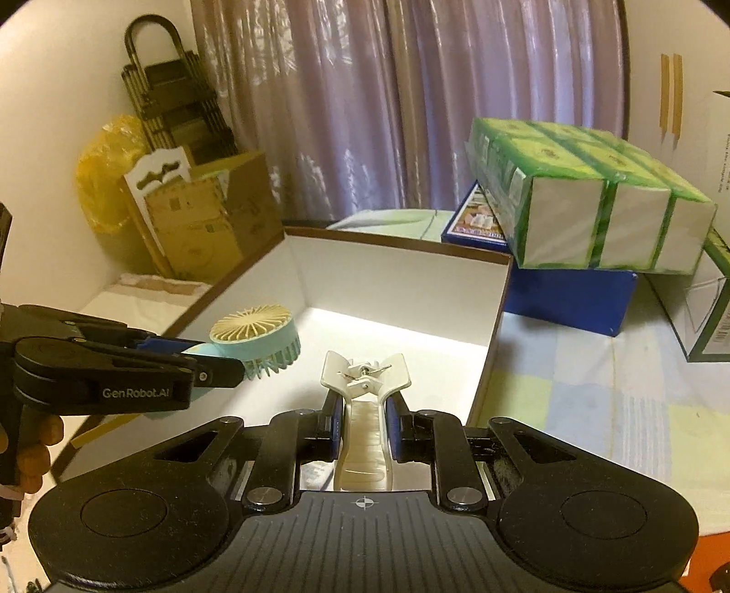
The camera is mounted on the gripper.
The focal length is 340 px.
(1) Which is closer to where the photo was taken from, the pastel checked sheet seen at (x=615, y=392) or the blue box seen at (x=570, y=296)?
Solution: the pastel checked sheet
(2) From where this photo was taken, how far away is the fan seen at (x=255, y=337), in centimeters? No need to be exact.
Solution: 22 cm
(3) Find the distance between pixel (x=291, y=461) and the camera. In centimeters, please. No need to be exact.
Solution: 7 cm
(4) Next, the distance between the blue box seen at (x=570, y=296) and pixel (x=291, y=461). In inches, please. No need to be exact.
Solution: 14 in
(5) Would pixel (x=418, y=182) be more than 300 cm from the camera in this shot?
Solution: no
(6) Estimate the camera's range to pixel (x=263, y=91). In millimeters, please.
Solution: 1308 mm
